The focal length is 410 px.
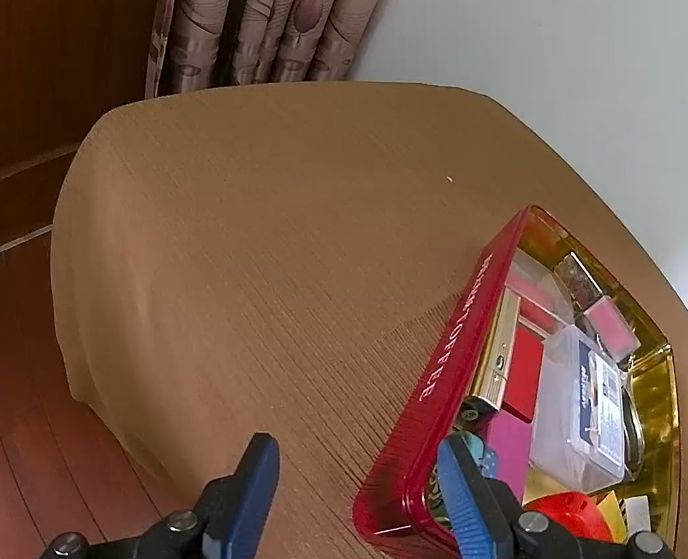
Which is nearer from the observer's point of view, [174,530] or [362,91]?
[174,530]

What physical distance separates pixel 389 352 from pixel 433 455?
9.0 centimetres

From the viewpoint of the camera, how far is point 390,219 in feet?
0.93

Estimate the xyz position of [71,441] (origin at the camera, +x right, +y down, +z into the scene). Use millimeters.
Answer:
(-484, 266, 554)

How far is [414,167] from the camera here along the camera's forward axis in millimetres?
338

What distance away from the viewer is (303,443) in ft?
0.55

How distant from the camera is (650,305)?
38.7 centimetres

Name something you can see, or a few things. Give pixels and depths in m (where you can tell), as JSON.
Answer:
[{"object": "magenta block", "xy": [506, 453]}, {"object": "clear plastic case", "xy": [582, 406]}, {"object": "brown wooden door", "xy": [1, 76]}, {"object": "gold bar", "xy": [493, 360], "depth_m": 0.186}]

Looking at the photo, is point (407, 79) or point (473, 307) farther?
point (407, 79)

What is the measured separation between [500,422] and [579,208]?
375mm

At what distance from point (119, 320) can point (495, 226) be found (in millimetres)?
306

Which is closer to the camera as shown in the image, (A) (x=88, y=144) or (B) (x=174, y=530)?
(B) (x=174, y=530)

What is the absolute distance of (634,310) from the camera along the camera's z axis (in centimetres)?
25.5

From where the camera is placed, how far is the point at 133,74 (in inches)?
24.88

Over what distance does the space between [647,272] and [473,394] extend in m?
0.44

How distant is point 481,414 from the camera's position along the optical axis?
0.17m

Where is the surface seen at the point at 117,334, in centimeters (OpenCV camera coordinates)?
(-17.0, 3.7, 26.9)

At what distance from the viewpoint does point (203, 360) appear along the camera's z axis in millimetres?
183
